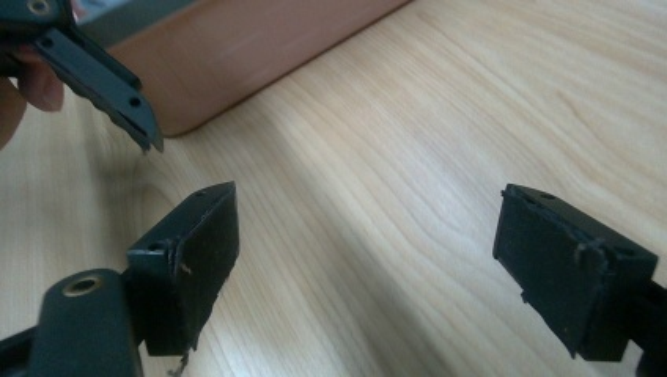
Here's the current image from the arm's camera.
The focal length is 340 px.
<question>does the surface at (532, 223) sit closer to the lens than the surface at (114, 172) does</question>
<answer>yes</answer>
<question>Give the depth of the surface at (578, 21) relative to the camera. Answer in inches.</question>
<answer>The surface at (578, 21) sits about 8 inches away.</answer>
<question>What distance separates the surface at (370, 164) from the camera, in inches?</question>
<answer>The surface at (370, 164) sits about 7 inches away.</answer>
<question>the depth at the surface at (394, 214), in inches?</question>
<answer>That's 7 inches.</answer>
